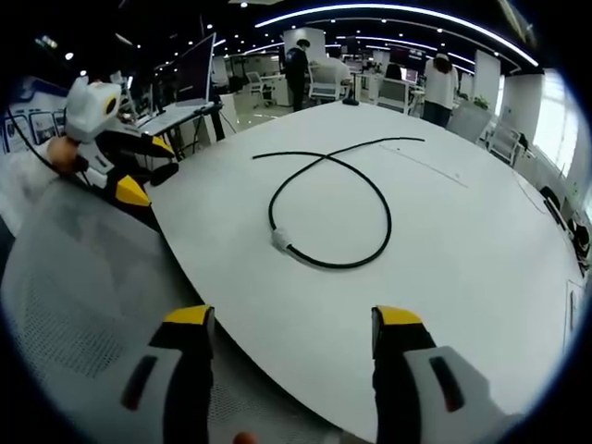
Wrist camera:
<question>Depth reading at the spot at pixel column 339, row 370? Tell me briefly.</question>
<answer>That's 6.2 inches.</answer>
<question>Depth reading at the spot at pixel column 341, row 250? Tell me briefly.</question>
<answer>That's 10.6 inches.</answer>
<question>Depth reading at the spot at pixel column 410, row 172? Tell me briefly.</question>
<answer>That's 15.9 inches.</answer>
